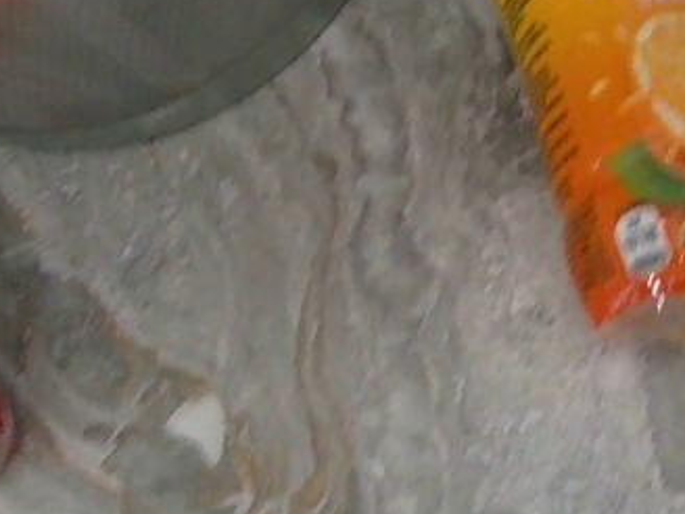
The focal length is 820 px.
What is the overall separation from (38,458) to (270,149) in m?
0.123

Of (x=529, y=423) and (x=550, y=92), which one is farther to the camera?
(x=529, y=423)

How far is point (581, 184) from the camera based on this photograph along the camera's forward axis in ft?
0.637

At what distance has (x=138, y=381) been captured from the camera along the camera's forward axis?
0.268 metres

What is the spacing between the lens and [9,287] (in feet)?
0.954

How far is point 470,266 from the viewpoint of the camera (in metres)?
0.248

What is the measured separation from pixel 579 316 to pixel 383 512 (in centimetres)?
8.1

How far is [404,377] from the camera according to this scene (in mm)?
244

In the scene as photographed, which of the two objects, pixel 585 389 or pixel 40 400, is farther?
pixel 40 400

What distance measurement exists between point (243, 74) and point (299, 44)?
0.022 m

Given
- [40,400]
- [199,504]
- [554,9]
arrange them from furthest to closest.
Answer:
1. [40,400]
2. [199,504]
3. [554,9]

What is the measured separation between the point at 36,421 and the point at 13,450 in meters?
0.011

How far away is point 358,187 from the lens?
26.6 cm

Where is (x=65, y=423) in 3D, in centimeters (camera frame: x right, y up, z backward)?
(-8.6, -5.3, -27.1)

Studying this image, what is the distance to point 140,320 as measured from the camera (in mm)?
274

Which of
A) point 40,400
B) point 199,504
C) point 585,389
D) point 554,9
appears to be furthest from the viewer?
point 40,400

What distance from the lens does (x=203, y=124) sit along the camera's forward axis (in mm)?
288

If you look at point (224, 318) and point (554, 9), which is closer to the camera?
point (554, 9)

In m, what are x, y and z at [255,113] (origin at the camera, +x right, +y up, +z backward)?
(-0.028, 0.047, -0.283)

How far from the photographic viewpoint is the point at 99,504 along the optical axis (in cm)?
26.0

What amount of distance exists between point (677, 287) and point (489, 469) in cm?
8.5

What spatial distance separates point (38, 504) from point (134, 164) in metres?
0.114

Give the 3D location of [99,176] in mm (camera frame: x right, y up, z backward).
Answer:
(-81, 27, -294)
